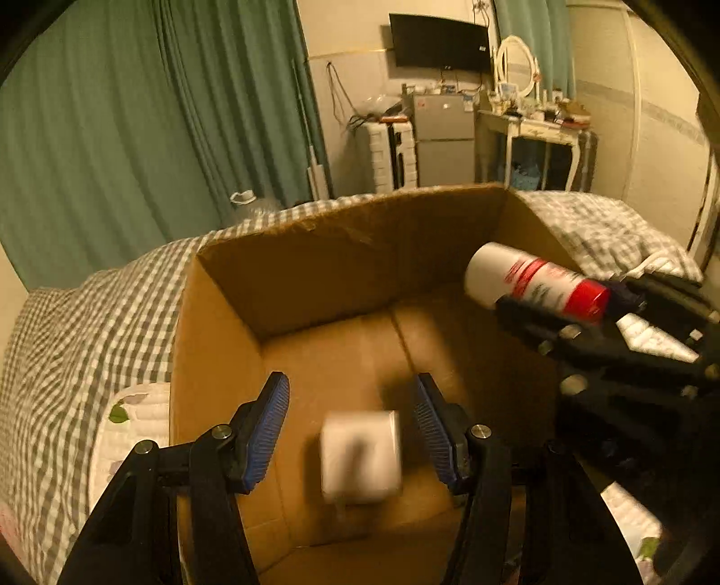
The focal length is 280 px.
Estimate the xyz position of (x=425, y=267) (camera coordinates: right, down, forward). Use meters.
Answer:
(0.060, -0.033, 0.212)

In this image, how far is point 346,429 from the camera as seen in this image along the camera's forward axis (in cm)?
14.9

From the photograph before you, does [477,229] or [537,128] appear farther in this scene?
[537,128]

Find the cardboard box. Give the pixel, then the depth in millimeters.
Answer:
(315, 270), 186 millimeters

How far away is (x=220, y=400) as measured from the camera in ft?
0.43

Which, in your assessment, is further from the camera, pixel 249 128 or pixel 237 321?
pixel 249 128

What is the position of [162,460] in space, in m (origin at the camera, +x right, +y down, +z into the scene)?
(-0.059, 0.048, 0.062)

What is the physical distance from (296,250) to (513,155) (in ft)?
7.26

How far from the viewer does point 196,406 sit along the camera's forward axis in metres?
0.11

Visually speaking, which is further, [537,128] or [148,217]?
[537,128]

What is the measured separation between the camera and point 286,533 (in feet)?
0.43

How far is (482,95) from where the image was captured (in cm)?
134.7

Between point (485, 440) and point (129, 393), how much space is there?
0.28 meters

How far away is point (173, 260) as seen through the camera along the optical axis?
34.0 centimetres

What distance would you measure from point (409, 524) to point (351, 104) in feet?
6.64

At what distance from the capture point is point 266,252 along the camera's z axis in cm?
16.3

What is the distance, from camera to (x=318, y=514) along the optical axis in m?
0.14

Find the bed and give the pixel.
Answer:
(90, 315)

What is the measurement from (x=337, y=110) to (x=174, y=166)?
112.2 cm
